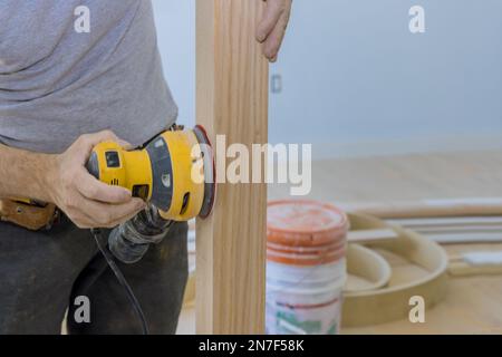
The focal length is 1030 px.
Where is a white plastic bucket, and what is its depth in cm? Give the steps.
Location: (305, 299)
Edge pixels: (266, 310), (343, 287)
Span in the image = √((343 - 266)² + (310 - 287)²) = 80 px
Physical span ≈ 28.8 cm
Depth = focal length × physical span / span in the image = 1030 × 28.8 / 80 = 370.8 cm
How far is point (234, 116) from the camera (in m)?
2.240
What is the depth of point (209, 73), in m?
2.226
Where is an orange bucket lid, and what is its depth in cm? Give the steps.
Location: (305, 223)
Edge pixels: (267, 221), (348, 225)
Span in the image = √((348 - 267)² + (225 - 221)²) = 81 px
Physical span ≈ 29.2 cm
Depth = focal length × physical span / span in the image = 1030 × 29.2 / 81 = 371.3 cm
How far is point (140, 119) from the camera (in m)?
2.621
